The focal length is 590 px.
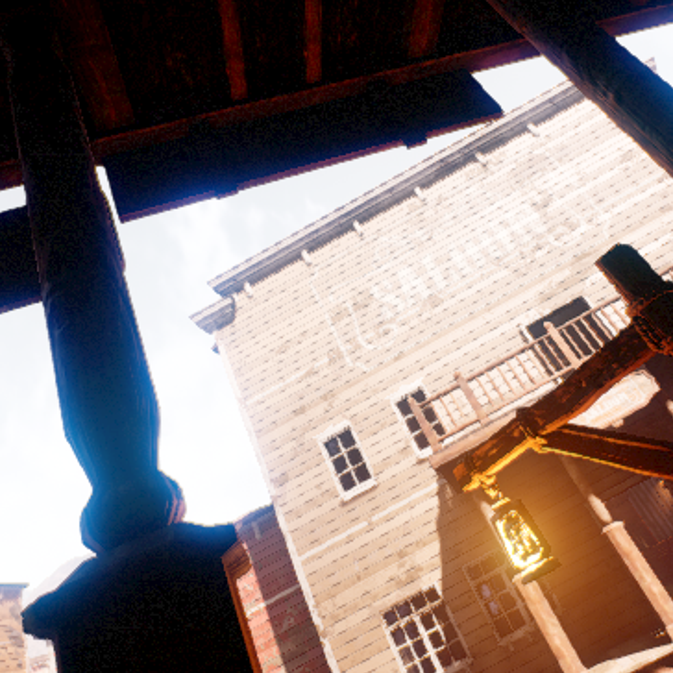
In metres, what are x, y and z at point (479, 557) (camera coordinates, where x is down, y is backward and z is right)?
(4.49, -12.83, 2.98)

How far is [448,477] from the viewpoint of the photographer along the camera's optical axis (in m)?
11.7

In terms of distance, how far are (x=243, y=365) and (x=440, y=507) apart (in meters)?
6.30

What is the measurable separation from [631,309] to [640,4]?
197 centimetres

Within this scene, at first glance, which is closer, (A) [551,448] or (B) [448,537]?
(A) [551,448]

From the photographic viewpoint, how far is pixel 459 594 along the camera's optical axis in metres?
12.7

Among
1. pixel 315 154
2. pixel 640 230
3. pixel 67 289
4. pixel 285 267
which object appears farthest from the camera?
pixel 285 267

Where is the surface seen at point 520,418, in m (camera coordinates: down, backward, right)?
(0.43, -3.26, 1.00)

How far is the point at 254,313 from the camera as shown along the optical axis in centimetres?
1673

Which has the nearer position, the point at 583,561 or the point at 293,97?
the point at 293,97

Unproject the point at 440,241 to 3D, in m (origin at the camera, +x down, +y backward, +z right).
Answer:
(-2.65, -15.81, 2.83)

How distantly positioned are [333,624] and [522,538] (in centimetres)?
436

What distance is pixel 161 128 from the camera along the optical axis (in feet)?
8.79

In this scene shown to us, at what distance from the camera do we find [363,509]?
45.7ft

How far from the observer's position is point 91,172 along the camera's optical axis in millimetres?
1767

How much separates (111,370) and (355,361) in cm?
1395

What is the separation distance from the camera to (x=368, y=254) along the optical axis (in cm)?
1633

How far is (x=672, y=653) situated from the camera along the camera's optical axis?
9.19m

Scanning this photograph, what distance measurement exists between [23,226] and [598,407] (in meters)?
9.63

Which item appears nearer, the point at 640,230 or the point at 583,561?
the point at 583,561

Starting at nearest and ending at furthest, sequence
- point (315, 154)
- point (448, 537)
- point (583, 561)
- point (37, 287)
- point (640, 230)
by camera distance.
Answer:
1. point (37, 287)
2. point (315, 154)
3. point (583, 561)
4. point (448, 537)
5. point (640, 230)

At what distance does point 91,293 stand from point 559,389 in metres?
2.43

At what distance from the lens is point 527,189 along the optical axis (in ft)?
51.1
